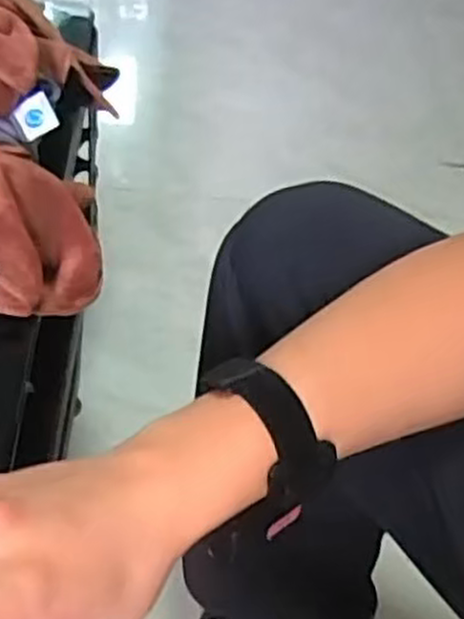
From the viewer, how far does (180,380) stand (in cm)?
115.5

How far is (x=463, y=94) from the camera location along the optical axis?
1.882 m

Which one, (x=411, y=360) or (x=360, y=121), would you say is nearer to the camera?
(x=411, y=360)

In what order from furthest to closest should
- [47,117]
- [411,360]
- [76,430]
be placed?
[76,430] → [47,117] → [411,360]

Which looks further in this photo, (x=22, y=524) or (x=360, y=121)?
(x=360, y=121)

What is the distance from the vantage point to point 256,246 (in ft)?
1.580

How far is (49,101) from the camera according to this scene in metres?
0.646

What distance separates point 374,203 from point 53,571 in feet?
1.040

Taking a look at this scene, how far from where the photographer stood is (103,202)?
1.383 m

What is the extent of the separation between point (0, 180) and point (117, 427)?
1.931 ft

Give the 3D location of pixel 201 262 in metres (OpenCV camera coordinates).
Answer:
(-0.056, -0.081, 1.356)

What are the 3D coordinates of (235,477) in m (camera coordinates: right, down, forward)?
(0.001, 0.072, 0.324)

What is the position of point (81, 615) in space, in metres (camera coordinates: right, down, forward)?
(-0.056, 0.115, 0.272)

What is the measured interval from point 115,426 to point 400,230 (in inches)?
26.82

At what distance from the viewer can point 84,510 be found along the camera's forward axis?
0.934 feet

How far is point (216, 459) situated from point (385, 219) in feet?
0.735

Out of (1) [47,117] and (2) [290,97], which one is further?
(2) [290,97]

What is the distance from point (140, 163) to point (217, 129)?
0.908ft

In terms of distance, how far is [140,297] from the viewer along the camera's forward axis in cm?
123.8

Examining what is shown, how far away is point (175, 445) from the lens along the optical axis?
31.8 cm

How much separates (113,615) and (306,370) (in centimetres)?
13.9

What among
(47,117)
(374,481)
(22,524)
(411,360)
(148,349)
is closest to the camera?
(22,524)

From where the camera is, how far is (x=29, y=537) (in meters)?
0.261
